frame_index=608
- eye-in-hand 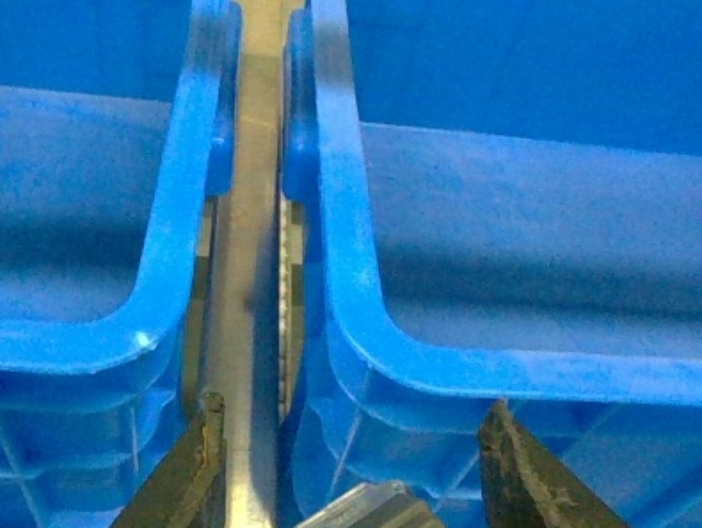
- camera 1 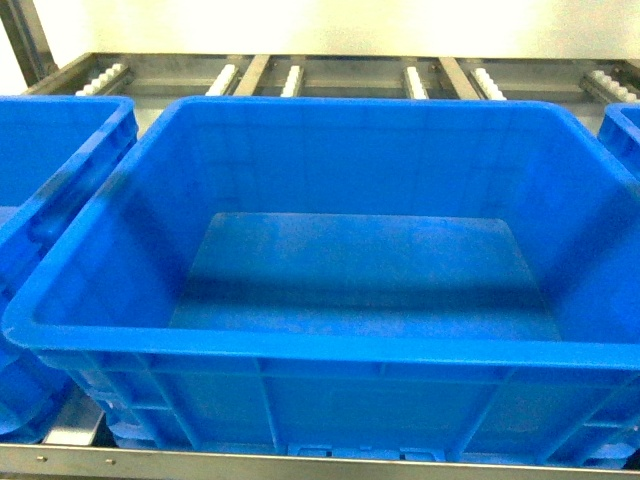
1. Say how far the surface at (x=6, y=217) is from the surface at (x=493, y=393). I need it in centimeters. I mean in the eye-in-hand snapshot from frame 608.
32.7
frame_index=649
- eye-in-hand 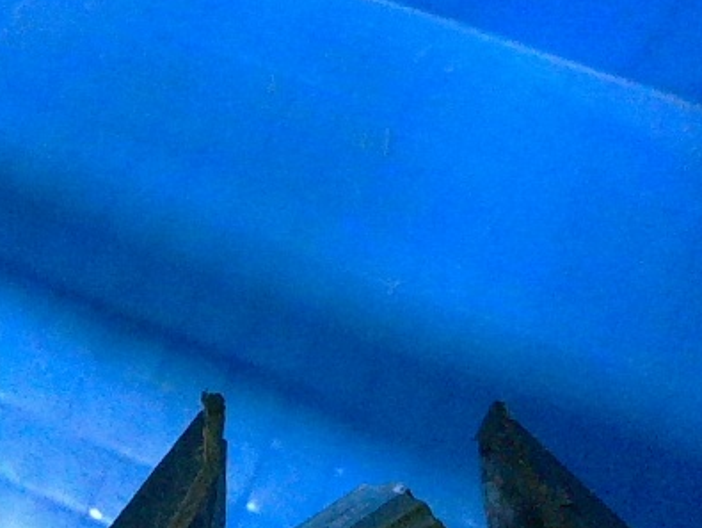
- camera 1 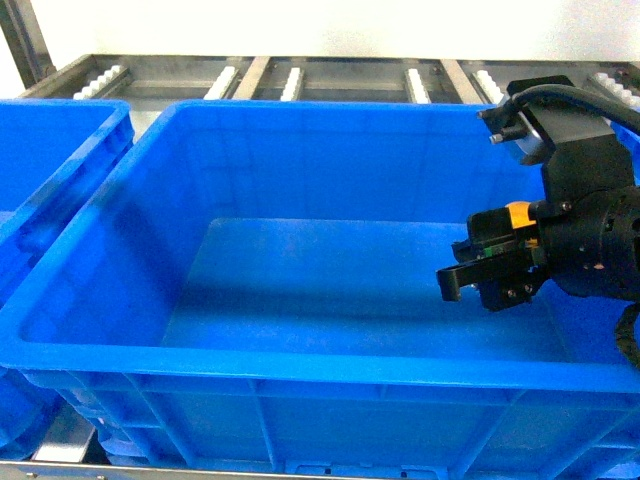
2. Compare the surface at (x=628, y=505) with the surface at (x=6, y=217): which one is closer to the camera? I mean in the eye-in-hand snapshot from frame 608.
surface at (x=628, y=505)
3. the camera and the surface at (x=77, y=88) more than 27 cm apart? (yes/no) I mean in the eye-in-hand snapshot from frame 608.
yes
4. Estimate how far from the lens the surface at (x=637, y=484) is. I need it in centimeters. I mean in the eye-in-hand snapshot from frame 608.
25.8
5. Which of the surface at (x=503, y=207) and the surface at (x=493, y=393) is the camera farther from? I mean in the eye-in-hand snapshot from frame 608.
surface at (x=503, y=207)
